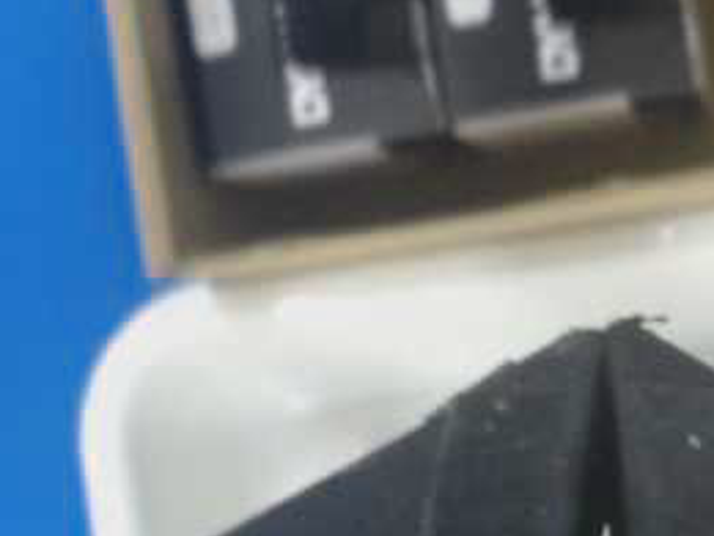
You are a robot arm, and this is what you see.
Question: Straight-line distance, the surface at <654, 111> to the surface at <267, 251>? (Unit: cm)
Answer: I get 7.8cm.

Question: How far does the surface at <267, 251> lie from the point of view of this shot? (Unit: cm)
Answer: 33.6cm or so.

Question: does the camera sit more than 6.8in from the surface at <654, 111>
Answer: Yes

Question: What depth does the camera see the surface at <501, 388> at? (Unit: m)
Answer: The depth is 0.133m.

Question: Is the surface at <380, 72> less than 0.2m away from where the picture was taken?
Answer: No

